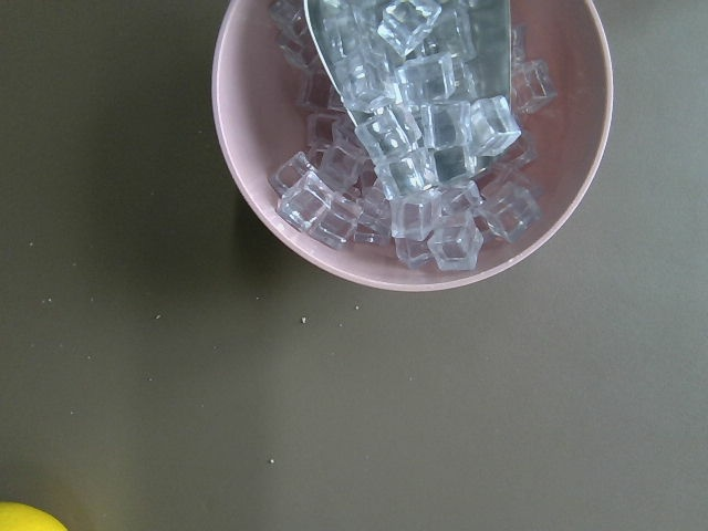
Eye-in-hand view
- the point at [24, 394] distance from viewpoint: 35.0 cm
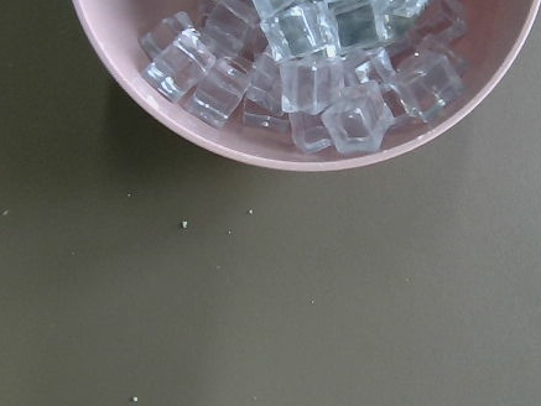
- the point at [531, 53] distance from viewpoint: 32.4 cm
